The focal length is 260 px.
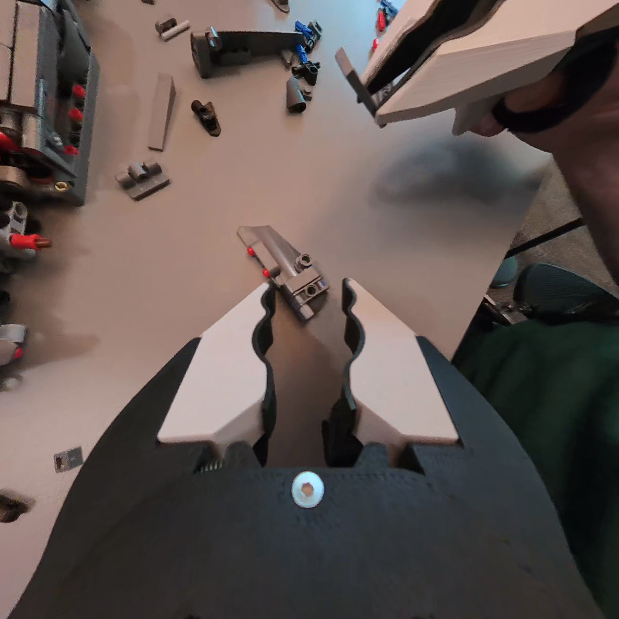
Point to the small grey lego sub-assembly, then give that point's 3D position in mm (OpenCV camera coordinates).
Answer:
(286, 268), at (-13, -24, 150)

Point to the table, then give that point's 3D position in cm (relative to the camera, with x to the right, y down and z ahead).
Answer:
(385, 234), at (5.3, -5.2, 18.1)

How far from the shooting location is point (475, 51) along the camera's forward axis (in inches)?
3.51

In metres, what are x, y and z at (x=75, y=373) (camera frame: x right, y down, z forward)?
(-0.112, 0.031, 0.125)

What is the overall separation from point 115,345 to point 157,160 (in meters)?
0.112

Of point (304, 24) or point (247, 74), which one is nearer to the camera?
point (247, 74)

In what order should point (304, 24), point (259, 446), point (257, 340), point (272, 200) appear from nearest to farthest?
point (257, 340) < point (259, 446) < point (272, 200) < point (304, 24)

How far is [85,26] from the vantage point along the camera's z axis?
16.6 cm

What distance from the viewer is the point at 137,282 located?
0.459 ft

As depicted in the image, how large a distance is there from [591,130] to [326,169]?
0.170m

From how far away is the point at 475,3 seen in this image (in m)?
0.099

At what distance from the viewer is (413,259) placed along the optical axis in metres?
0.182

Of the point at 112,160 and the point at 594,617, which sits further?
the point at 112,160

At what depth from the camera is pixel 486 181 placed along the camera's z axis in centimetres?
21.5

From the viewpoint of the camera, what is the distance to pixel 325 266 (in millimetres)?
166

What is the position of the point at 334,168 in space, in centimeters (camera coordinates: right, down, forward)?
(1.8, -10.0, 18.4)

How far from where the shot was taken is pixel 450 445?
0.061 metres

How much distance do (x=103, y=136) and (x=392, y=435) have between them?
8.43 inches

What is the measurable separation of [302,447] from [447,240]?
0.565ft
